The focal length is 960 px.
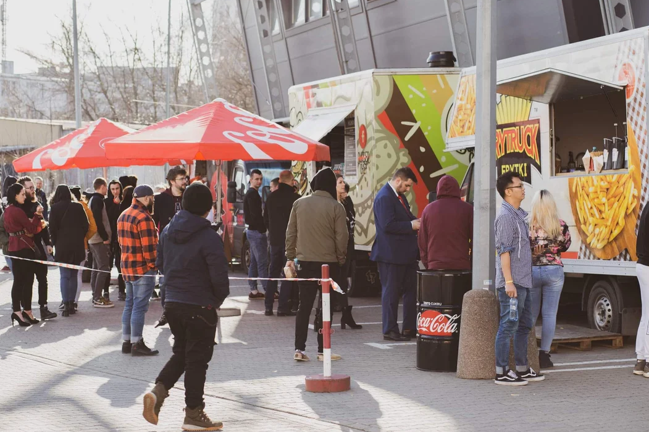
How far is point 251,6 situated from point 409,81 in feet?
50.5

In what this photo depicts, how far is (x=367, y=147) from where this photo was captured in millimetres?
14190

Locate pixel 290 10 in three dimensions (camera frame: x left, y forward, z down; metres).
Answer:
(0.95, 26.74, -5.75)

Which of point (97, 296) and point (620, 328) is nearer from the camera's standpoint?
point (620, 328)

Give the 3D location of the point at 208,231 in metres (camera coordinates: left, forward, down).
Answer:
(0.86, 7.06, 0.11)

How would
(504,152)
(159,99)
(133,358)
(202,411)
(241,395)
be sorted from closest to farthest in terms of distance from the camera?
1. (202,411)
2. (241,395)
3. (133,358)
4. (504,152)
5. (159,99)

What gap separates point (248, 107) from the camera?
51289 mm

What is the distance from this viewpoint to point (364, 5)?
2285cm

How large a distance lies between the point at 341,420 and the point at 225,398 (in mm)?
1312

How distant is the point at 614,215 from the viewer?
1029 cm

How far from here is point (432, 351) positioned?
918 centimetres

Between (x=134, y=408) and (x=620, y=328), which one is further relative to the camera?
(x=620, y=328)

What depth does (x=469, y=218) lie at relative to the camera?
9.90 metres

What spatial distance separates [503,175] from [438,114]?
5.87 m

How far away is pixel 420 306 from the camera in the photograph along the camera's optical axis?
9.27 meters

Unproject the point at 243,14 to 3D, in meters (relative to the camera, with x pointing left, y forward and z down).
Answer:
(2.46, 29.09, -6.14)

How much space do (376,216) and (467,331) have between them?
2.69 meters

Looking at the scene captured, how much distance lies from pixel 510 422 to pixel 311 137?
27.4 ft

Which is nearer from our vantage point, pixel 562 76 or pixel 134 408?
pixel 134 408

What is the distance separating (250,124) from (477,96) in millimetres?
4333

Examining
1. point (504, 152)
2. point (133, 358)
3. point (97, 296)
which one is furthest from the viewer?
point (97, 296)

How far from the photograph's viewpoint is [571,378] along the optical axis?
348 inches

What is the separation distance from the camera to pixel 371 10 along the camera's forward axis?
2262cm
